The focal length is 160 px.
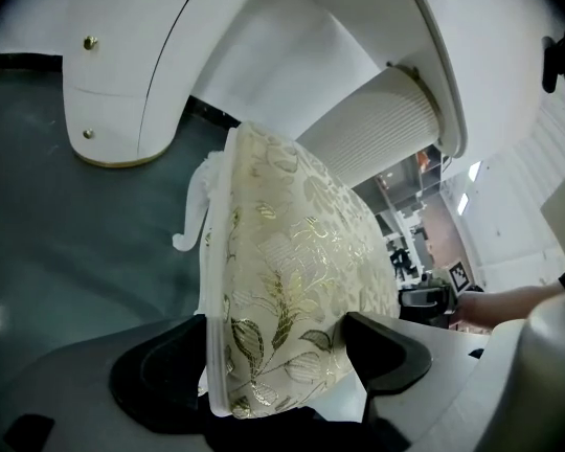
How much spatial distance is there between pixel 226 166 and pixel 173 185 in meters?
0.472

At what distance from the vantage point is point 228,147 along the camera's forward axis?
0.119 metres

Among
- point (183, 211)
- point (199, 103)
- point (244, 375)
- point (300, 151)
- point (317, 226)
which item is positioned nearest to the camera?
point (244, 375)

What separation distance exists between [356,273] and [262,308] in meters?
0.099

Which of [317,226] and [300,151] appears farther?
[300,151]

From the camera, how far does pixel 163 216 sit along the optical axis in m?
0.387

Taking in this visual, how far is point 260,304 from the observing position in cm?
7.6

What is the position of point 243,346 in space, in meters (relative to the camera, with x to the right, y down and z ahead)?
(-0.019, 0.058, 0.063)

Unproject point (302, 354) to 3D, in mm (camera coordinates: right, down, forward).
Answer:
(13, 76, 77)

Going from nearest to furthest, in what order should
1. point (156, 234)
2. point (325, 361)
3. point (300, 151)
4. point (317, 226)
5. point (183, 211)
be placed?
point (325, 361)
point (317, 226)
point (300, 151)
point (156, 234)
point (183, 211)

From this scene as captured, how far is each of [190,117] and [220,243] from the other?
894 millimetres

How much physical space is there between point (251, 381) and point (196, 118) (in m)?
0.969

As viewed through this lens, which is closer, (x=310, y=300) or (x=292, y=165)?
(x=310, y=300)

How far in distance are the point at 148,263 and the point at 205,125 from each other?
0.721 metres

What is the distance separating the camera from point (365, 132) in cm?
40.8

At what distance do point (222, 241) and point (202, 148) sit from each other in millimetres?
707

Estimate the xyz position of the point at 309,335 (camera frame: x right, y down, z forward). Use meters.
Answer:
(0.017, 0.068, 0.085)

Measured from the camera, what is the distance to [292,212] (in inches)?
4.55

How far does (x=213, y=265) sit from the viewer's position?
8.6 centimetres

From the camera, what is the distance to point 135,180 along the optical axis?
36.4 cm

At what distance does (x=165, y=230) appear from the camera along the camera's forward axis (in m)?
0.374

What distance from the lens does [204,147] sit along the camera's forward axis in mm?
627

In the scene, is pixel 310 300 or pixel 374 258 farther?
pixel 374 258
